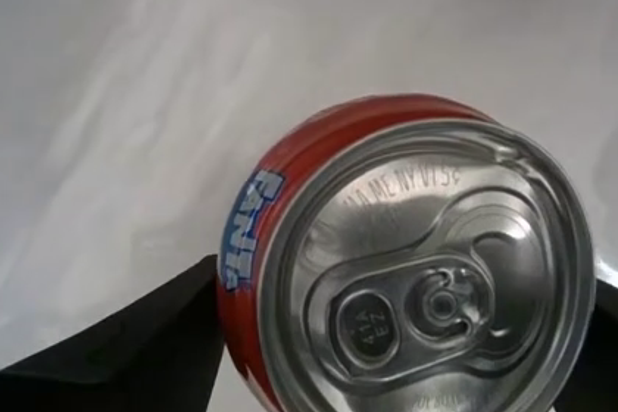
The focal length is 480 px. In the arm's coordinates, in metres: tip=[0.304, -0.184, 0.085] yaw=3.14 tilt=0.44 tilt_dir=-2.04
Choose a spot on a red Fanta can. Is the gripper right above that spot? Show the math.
Red Fanta can: at (414, 275)
Going straight down, the gripper lands at: (366, 274)
Offset right in the picture ≈ -0.003 m
Offset up in the picture ≈ 0.004 m
Picture right, in the arm's axes = (cos(yaw), sin(yaw)) = (cos(3.14), sin(3.14)) = (-1.000, 0.002)
Picture up, in the arm's axes = (-sin(yaw), cos(yaw)) = (-0.002, -1.000)
Move = offset right · picture right + offset up · picture up = -0.003 · (-1.000, 0.002) + 0.004 · (-0.002, -1.000) = (0.003, -0.004) m
New position = tip + move = (0.304, -0.184) + (0.003, -0.004) = (0.307, -0.188) m
Distance to move = √(0.003² + (-0.004)²) = 0.005 m
Lined up (within 0.02 m)? 0.005 < 0.02, so yes
